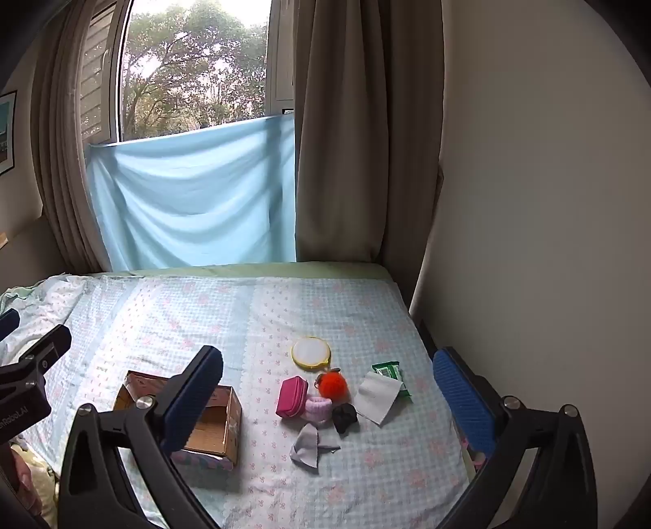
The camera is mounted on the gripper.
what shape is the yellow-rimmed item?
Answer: round, like a disc
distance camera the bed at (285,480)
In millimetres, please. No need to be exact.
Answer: 391
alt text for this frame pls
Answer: A robot gripper's view of a bed by a window, with an open box and a cluster of small items on top.
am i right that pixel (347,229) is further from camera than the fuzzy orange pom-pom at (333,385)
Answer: yes
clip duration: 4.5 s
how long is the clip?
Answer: The clip is 4.5 s long.
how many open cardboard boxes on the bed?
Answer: There is one open cardboard box on the bed.
